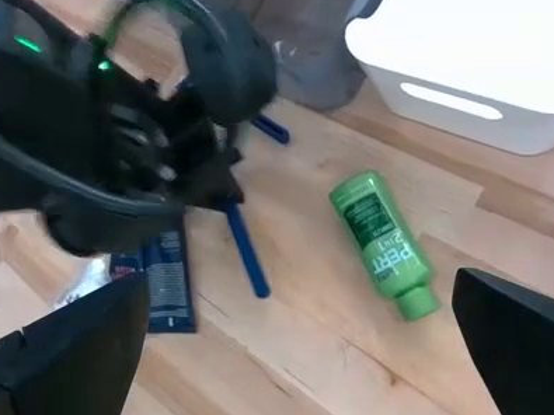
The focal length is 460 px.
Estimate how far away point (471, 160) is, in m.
0.30
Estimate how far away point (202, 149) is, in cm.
27.1
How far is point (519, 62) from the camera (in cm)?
23.2
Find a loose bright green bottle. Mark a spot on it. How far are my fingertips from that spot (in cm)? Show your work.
Where the fingertips would meet: pixel (314, 295), depth ≈ 10.9 cm
Loose bright green bottle: pixel (380, 243), depth ≈ 28.6 cm
Forward = object depth - fingertip depth = 28.6 - 10.9 = 17.7 cm
Right of the fingertips ≈ 5.9 cm
Down from the fingertips ≈ -0.2 cm
Straight-line distance = sqrt(forward^2 + right^2 + down^2) = sqrt(17.7^2 + 5.9^2 + (-0.2)^2) = 18.7 cm
